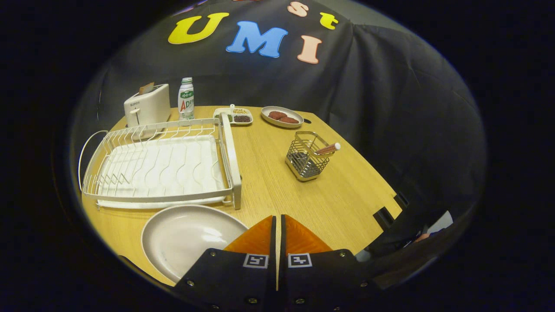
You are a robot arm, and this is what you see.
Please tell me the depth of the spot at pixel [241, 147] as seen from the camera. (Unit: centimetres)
41.4 centimeters
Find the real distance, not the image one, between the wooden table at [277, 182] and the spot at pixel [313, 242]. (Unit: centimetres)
24.7 centimeters
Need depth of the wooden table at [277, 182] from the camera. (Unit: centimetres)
32.8 centimeters
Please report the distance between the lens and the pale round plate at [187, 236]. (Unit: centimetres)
15.7 centimeters
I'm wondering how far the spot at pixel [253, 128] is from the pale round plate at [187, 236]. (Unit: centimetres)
46.5 centimeters
